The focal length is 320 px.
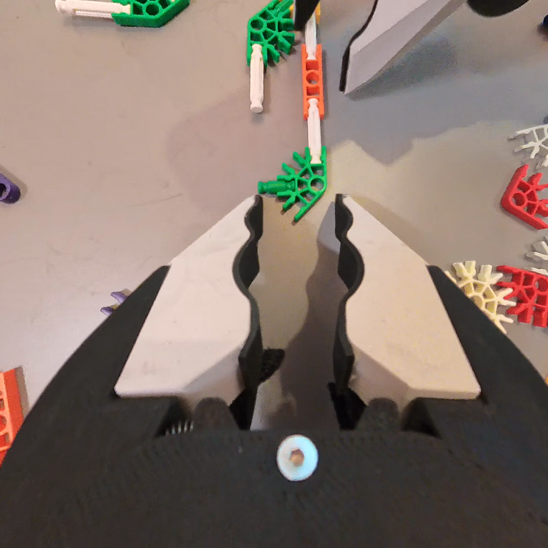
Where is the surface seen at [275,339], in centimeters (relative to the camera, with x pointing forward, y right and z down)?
(15.2, 0.2, 2.8)

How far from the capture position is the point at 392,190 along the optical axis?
0.496 ft

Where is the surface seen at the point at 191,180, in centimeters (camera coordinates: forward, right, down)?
(15.4, -3.8, -4.5)

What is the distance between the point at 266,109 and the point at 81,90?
3.54 inches

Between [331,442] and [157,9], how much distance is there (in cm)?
19.7

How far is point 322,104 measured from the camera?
0.147m

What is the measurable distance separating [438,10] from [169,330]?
0.124 metres

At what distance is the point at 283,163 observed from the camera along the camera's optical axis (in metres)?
0.152

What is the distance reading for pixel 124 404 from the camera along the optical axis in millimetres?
66

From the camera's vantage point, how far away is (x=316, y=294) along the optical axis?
15.2 centimetres

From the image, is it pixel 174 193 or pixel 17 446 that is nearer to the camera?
pixel 17 446

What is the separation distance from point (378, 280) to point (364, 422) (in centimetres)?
3.9

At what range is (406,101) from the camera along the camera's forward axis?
5.95 inches

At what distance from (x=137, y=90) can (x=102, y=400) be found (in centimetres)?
14.7

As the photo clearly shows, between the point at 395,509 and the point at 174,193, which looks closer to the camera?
the point at 395,509

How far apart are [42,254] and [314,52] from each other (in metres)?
0.158

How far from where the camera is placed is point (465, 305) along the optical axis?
7.8cm

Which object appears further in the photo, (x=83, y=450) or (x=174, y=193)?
(x=174, y=193)

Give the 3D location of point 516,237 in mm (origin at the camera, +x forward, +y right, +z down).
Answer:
(149, 120, -18)

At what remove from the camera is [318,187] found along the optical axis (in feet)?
0.496

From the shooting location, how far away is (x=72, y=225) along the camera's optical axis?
0.154 metres
